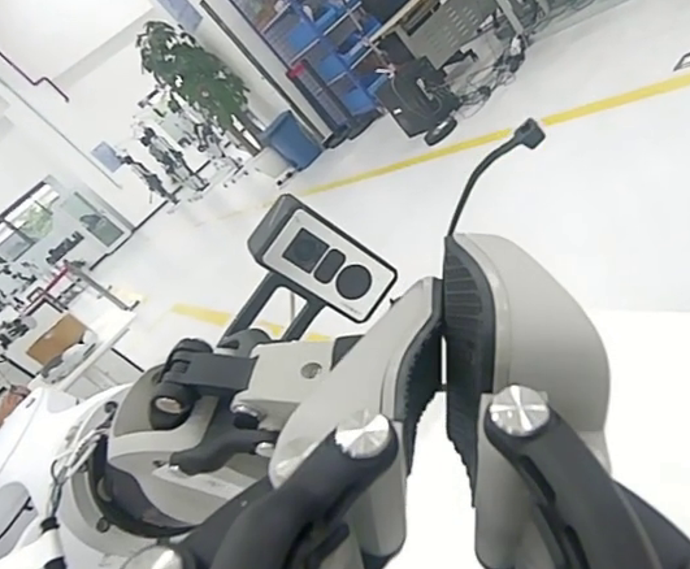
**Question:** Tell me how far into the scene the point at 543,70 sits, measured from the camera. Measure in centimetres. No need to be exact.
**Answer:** Around 330 cm.

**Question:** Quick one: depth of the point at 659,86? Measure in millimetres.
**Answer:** Close to 2224 mm.

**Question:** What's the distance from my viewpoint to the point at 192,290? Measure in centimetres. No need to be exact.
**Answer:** About 484 cm from the camera.

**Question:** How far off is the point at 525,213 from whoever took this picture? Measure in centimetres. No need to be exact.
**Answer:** The camera is 230 cm from the point at 525,213.

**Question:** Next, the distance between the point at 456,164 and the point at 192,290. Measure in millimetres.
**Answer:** 2526 mm

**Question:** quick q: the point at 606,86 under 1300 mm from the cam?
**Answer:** No

